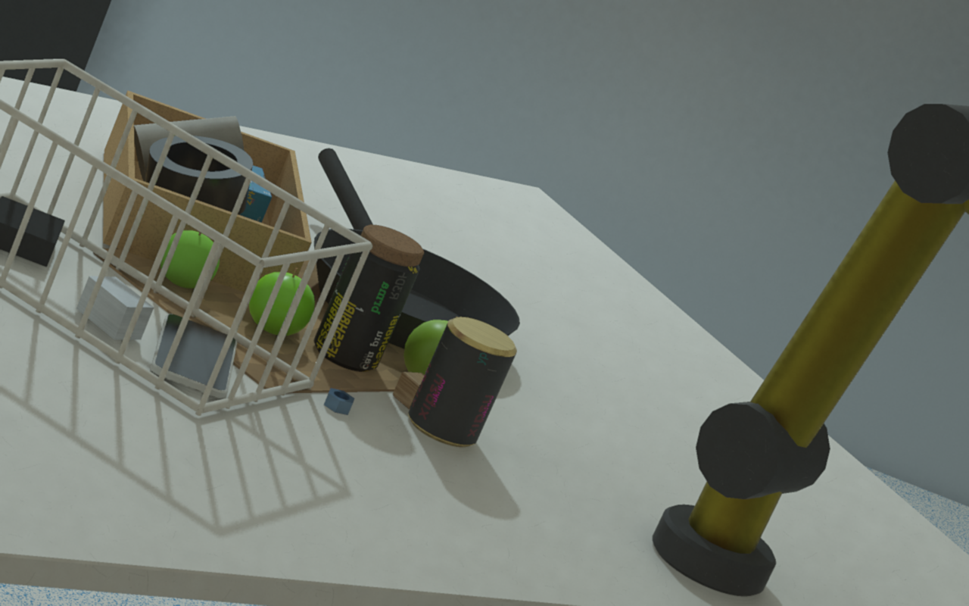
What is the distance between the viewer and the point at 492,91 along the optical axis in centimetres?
564.7

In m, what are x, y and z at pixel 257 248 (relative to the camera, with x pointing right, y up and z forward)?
(-0.233, 0.057, 2.985)

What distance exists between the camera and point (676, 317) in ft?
11.68

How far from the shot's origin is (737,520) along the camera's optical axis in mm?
2777

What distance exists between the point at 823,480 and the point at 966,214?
2.62 m

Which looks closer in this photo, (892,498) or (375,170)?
(892,498)

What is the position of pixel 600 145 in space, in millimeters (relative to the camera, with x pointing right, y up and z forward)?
(228, 310, 5685)

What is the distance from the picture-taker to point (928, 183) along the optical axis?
8.625ft

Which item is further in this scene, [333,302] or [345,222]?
[345,222]

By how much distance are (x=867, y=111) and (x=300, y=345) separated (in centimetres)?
308.0

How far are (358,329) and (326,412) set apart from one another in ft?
0.43

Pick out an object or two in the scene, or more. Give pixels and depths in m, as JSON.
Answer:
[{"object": "jar", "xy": [371, 299], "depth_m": 2.885}, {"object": "phone", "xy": [194, 355], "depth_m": 2.756}]

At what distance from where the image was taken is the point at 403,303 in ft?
9.54

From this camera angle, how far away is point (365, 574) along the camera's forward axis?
8.144 ft

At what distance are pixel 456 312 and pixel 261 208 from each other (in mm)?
261

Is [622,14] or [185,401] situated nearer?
[185,401]

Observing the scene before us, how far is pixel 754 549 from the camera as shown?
281.4 cm

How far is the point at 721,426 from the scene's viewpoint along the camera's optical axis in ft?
9.06
